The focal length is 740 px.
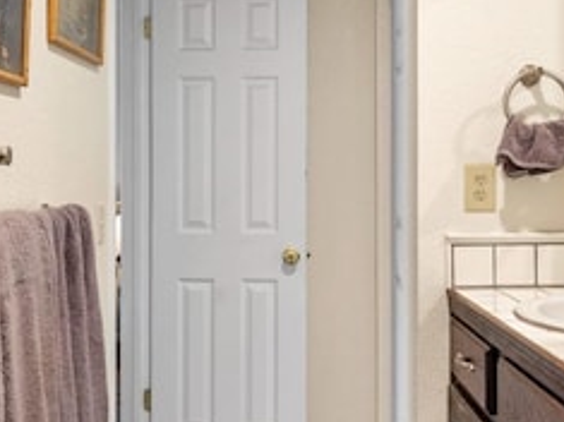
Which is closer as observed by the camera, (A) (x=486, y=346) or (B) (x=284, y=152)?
(A) (x=486, y=346)

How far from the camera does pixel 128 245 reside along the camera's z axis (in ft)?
10.0

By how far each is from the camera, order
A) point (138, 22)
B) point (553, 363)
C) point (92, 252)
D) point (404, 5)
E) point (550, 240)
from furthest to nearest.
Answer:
point (138, 22) > point (404, 5) > point (550, 240) > point (92, 252) > point (553, 363)

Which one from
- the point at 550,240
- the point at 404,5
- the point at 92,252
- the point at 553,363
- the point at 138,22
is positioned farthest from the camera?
the point at 138,22

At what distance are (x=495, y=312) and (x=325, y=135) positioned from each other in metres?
1.57

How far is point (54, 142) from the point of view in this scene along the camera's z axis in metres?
1.81

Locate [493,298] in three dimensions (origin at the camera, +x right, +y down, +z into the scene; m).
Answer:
(0.54, 0.22, 1.91)

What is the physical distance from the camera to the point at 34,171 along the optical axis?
167cm

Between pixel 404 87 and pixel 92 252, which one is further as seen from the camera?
pixel 404 87

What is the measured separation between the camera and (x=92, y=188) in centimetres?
218

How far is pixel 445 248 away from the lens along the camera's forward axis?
2.07 m

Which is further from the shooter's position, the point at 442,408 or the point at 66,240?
the point at 442,408

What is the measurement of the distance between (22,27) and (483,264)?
1.33 metres

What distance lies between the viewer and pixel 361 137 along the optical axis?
10.3ft

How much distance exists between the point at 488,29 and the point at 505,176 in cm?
41

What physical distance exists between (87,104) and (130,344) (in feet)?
4.14

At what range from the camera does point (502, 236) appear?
81.1 inches

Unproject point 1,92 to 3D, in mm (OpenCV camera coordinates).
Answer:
(-556, -237, 1455)

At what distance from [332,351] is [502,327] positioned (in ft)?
5.56

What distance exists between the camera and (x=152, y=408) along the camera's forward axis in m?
3.07

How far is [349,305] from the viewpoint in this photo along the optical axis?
10.4 feet

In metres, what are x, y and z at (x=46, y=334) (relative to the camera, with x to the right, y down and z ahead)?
(-0.41, 0.21, 1.29)

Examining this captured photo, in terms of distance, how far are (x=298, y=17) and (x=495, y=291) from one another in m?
1.47
